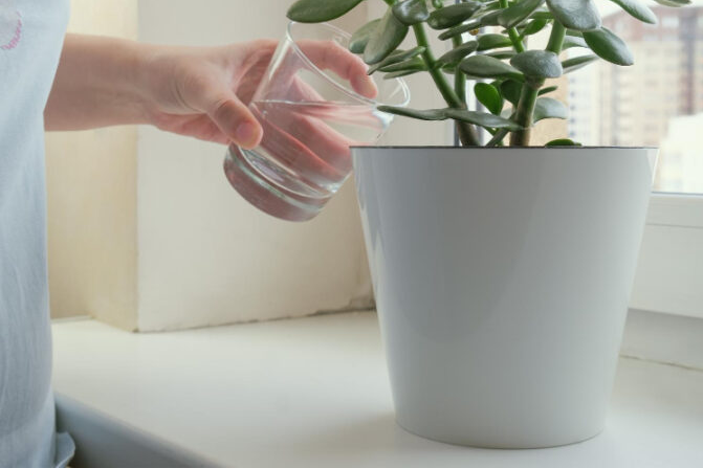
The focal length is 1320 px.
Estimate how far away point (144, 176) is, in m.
0.98
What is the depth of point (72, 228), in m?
1.09
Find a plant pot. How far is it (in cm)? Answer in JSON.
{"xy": [502, 284], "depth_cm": 65.0}
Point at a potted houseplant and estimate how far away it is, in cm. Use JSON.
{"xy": [493, 199], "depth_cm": 64.4}
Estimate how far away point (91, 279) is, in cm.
105.4
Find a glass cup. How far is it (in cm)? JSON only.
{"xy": [310, 121], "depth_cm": 75.3}
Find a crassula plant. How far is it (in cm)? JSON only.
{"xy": [499, 2], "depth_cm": 69.5}
